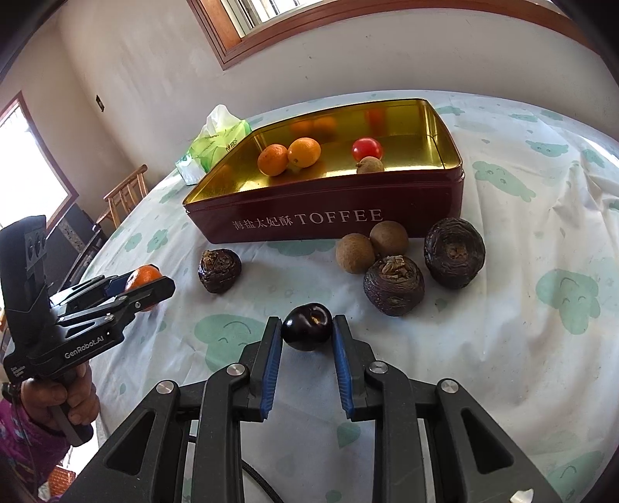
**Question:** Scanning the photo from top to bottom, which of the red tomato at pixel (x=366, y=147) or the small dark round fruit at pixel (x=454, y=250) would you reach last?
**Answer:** the small dark round fruit

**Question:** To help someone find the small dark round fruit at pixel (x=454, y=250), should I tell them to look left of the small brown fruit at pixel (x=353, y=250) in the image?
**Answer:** no

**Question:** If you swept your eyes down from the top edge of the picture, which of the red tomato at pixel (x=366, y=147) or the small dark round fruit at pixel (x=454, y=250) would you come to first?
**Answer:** the red tomato

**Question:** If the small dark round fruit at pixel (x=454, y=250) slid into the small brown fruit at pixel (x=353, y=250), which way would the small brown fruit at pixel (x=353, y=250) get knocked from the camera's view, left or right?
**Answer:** left

